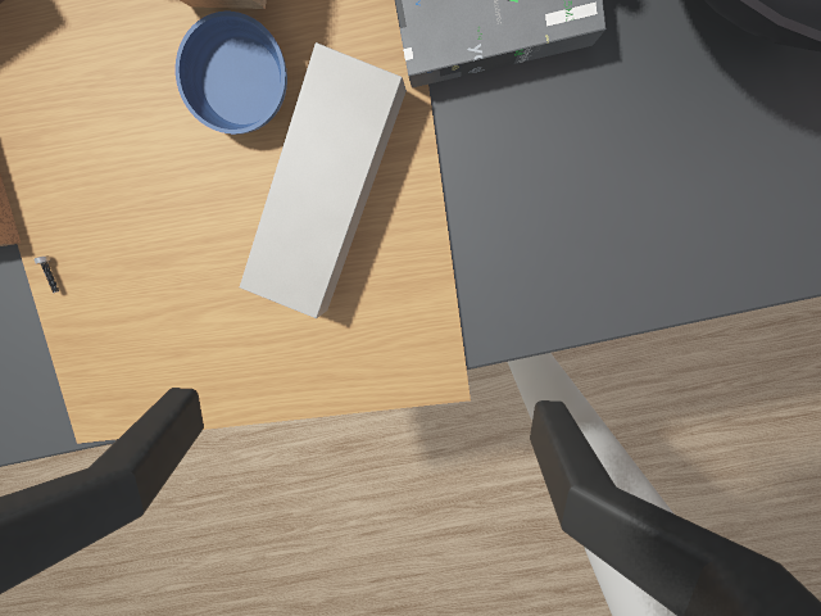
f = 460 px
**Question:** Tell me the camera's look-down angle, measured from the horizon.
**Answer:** approximately 78°

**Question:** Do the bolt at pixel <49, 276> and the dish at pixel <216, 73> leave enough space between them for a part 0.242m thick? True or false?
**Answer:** false

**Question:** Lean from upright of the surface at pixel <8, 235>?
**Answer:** approximately 0°

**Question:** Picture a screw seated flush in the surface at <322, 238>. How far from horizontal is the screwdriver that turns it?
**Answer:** approximately 90°

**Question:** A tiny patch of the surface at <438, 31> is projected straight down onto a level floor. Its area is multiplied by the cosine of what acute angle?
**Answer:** approximately 0°

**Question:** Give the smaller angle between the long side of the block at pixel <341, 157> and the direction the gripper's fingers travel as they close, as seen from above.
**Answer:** approximately 71°

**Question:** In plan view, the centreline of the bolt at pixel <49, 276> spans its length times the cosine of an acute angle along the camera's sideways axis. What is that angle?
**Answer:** approximately 74°

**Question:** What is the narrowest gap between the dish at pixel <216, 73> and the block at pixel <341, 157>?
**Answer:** approximately 0.010m

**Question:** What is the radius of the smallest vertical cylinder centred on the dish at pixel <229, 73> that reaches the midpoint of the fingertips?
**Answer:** approximately 0.148m

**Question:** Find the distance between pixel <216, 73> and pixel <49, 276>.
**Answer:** approximately 0.153m

